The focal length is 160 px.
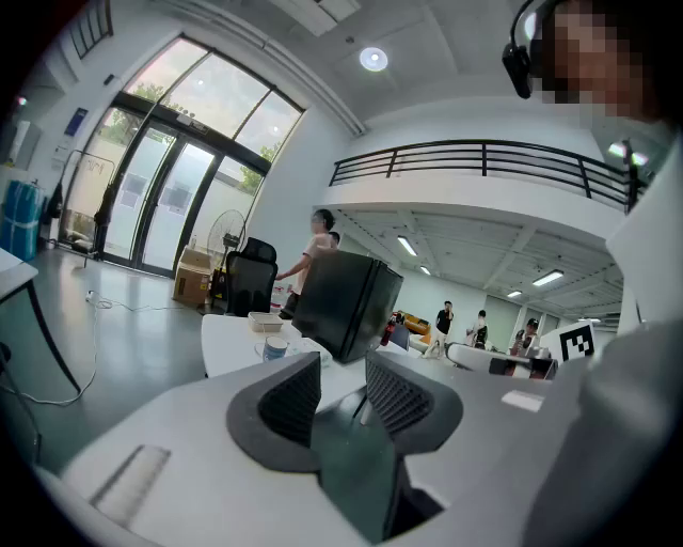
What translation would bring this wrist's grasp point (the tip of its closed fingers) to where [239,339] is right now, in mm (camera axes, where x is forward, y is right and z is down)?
(430, -401, 206)

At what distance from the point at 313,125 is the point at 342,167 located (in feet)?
3.933

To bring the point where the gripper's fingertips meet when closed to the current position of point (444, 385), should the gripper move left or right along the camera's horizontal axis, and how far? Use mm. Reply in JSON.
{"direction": "right", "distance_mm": 39}

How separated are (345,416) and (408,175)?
3.234m

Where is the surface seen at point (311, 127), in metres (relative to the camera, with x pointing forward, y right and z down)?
(2.861, -0.664, -3.262)

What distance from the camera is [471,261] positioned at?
336.9cm

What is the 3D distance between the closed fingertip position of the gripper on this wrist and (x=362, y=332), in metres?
0.589

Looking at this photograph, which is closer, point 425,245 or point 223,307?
point 223,307

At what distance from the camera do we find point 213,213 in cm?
238.2

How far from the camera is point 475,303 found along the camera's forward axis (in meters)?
4.518

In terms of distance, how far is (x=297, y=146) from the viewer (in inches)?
111.10

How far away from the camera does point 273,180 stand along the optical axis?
8.980ft

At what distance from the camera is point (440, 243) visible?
3.274 metres

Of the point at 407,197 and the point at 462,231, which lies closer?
the point at 407,197

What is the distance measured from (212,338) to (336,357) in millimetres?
494

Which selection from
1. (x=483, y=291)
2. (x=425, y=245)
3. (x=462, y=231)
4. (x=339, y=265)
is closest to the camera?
(x=339, y=265)

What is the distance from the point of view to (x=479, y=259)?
3.032m

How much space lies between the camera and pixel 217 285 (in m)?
2.122

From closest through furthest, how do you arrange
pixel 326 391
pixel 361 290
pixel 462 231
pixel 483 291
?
1. pixel 326 391
2. pixel 361 290
3. pixel 462 231
4. pixel 483 291

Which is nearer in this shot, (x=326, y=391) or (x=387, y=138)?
(x=326, y=391)

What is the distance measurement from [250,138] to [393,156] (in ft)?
9.064

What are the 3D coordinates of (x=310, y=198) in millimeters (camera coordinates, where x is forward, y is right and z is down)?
(3333, -677, -1646)

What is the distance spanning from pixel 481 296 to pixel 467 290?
0.534 metres

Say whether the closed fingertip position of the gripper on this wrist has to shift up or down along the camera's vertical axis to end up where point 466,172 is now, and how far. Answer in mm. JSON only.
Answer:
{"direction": "up", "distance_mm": 1442}

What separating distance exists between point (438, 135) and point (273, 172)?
10.168 ft

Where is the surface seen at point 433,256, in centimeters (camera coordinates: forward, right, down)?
(428.3, 270.6, -45.5)

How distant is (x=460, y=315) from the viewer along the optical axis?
4740mm
